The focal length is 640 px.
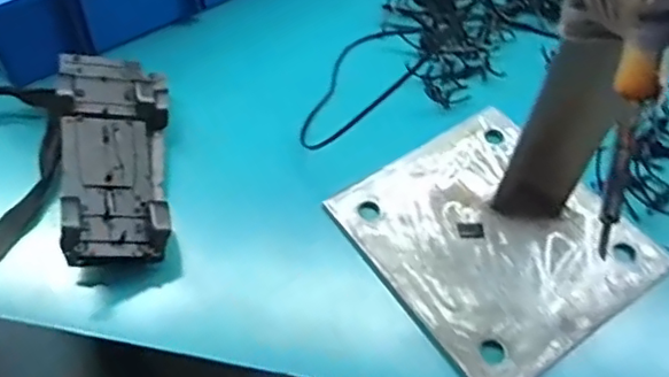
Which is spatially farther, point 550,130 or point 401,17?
point 401,17

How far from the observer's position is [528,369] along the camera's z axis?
468mm

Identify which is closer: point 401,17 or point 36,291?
point 36,291

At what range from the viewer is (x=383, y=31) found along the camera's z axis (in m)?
0.671

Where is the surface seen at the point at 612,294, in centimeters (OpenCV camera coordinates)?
(20.5, 7.7, 50.5)

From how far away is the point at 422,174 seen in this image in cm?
56.0

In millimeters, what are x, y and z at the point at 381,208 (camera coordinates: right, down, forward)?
(37, 15, 538)

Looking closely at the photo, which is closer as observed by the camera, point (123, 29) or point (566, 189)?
point (566, 189)

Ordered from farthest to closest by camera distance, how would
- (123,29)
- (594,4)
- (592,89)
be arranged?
(123,29) > (592,89) > (594,4)

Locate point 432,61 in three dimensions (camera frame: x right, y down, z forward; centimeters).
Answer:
(9.5, -12.7, 63.3)

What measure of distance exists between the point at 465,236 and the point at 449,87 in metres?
0.162

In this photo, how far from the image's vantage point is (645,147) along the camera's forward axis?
0.594 m

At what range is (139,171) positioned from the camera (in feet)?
1.692

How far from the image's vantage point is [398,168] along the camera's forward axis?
1.845 ft

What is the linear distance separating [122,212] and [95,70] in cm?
14.6

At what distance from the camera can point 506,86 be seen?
24.49 inches

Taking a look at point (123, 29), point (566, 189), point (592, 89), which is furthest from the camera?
point (123, 29)

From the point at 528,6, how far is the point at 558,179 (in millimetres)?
250

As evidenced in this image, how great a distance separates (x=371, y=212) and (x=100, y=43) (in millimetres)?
312

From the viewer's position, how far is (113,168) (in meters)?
0.504

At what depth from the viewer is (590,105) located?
46.7 cm

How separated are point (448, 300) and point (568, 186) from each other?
0.128 metres

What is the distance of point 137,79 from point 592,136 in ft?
1.239
